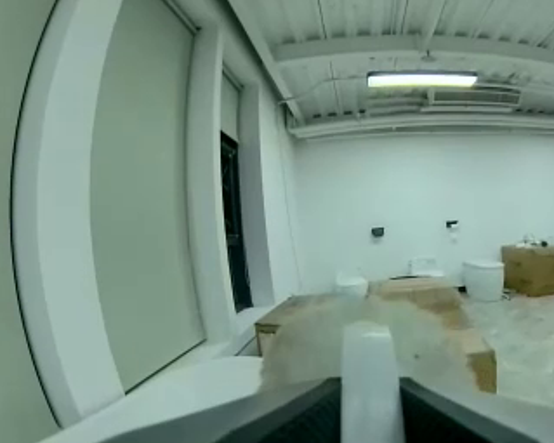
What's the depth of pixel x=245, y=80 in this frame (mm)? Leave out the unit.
2533
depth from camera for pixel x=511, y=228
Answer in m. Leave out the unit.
2.738
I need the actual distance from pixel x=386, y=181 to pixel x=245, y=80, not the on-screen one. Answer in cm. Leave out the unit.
218.3
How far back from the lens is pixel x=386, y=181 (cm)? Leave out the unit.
342.3
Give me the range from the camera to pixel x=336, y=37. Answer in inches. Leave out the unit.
88.1
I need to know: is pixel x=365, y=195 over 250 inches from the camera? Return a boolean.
False
